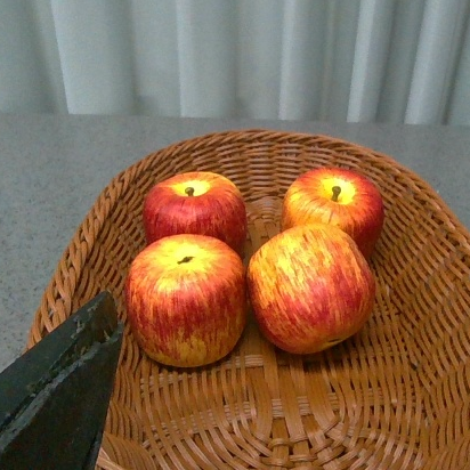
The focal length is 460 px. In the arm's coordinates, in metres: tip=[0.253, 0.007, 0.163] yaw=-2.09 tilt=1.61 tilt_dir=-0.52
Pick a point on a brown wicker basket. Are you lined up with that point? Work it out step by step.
Brown wicker basket: pixel (410, 395)
Going straight down, the gripper lands: below the picture
Gap right in the picture ≈ 0.075 m
Gap up in the picture ≈ 0.087 m
Picture right, in the arm's axes = (cos(yaw), sin(yaw)) = (cos(-2.09), sin(-2.09)) = (-0.496, -0.868)
Picture up, in the arm's axes = (-sin(yaw), cos(yaw)) = (0.868, -0.496)
Move = gap right × picture right + gap up × picture up = 0.075 × (-0.496, -0.868) + 0.087 × (0.868, -0.496) = (0.038, -0.108) m
Goal = tip + move = (0.253, 0.007) + (0.038, -0.108) = (0.291, -0.101) m
Distance to move = √(0.038² + (-0.108)²) = 0.114 m
Lined up (within 0.02 m)? 0.114 ≥ 0.02, so no
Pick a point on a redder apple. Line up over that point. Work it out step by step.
Redder apple: pixel (186, 281)
Going straight down, the gripper lands: below the picture
Gap right in the picture ≈ -0.044 m
Gap up in the picture ≈ 0.105 m
Picture right, in the arm's axes = (cos(yaw), sin(yaw)) = (cos(-2.09), sin(-2.09)) = (-0.496, -0.868)
Picture up, in the arm's axes = (-sin(yaw), cos(yaw)) = (0.868, -0.496)
Move = gap right × picture right + gap up × picture up = -0.044 × (-0.496, -0.868) + 0.105 × (0.868, -0.496) = (0.113, -0.014) m
Goal = tip + move = (0.253, 0.007) + (0.113, -0.014) = (0.366, -0.007) m
Distance to move = √(0.113² + (-0.014)²) = 0.114 m
Lined up to begin with (within 0.02 m)? 0.114 ≥ 0.02, so no
